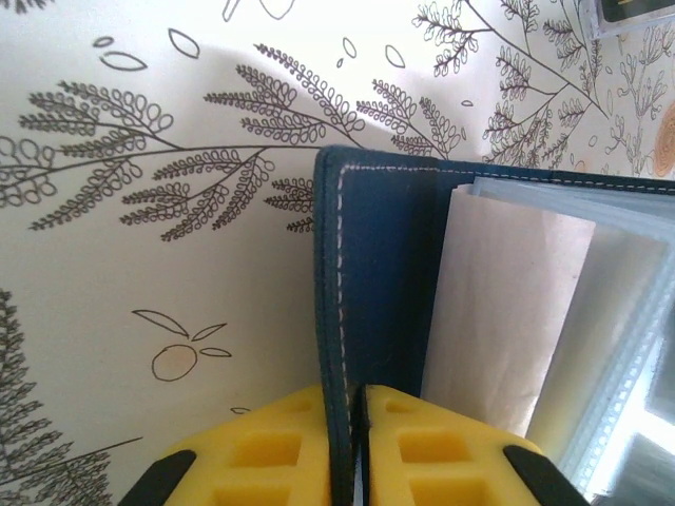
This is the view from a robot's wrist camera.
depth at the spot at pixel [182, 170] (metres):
0.073
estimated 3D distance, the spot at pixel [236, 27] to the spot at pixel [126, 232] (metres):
0.041
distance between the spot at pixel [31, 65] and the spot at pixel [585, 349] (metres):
0.101
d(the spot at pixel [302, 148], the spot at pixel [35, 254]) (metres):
0.051
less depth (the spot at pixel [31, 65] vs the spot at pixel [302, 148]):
spot at pixel [31, 65]
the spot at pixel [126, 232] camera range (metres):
0.070
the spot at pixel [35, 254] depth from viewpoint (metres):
0.063
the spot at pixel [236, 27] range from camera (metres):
0.072
